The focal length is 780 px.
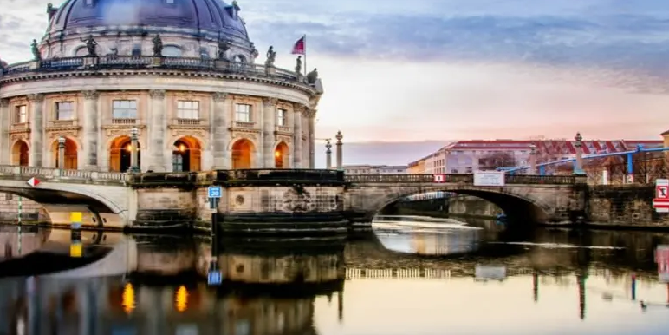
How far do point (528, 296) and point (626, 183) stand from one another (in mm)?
39469

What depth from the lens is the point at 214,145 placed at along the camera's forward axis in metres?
57.6

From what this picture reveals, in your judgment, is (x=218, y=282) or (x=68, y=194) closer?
(x=218, y=282)

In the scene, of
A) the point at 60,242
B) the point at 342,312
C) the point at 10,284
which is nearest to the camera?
the point at 342,312

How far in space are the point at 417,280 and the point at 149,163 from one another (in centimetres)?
3281

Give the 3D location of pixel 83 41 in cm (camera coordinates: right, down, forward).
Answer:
(-2072, -1041, 6359)

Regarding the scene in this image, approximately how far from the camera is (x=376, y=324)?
1909 cm

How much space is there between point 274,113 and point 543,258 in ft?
100

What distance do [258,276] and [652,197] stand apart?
36.9 meters

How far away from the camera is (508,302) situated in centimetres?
2250

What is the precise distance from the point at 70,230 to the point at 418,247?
25.3 m

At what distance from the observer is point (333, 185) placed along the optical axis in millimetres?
45237

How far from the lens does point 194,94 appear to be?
57.5 meters

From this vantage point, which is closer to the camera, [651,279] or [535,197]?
[651,279]

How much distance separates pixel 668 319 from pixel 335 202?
2675 centimetres

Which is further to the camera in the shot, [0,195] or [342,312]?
[0,195]

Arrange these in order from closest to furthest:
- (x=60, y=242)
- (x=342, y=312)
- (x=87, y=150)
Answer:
(x=342, y=312)
(x=60, y=242)
(x=87, y=150)

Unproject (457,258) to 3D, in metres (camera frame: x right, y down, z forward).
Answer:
(5.58, 4.10, 35.68)

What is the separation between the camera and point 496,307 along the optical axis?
853 inches

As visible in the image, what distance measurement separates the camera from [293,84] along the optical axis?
2467 inches

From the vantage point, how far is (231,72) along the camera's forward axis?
57845 mm

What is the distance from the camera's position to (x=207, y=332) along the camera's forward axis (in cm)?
1752

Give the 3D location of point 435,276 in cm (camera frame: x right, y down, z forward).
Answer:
(366, 396, 2864)
